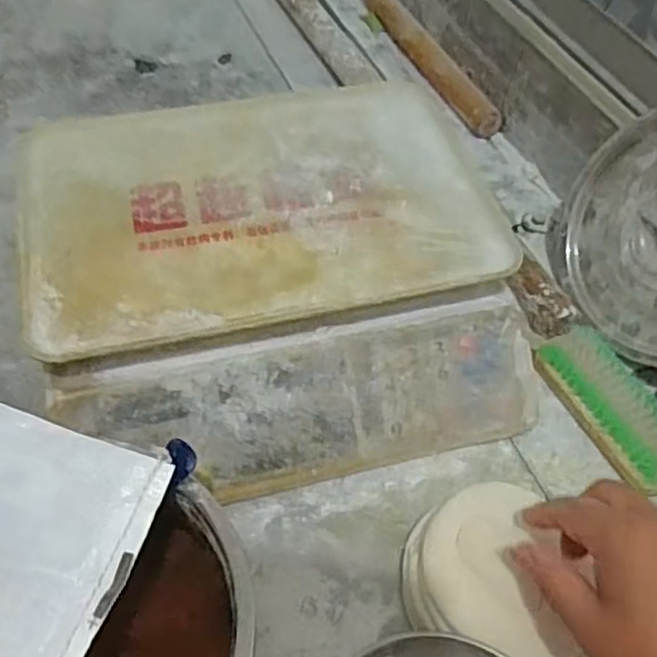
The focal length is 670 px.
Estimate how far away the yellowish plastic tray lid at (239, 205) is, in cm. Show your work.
Edges: (17, 265), (484, 183)
Real span ≈ 35.1 cm
Apparent span = √((484 − 17)² + (265 − 183)²) = 474 px
Distance from the camera = focal length × real span / apparent span = 670 × 35.1 / 474 = 49.6 cm
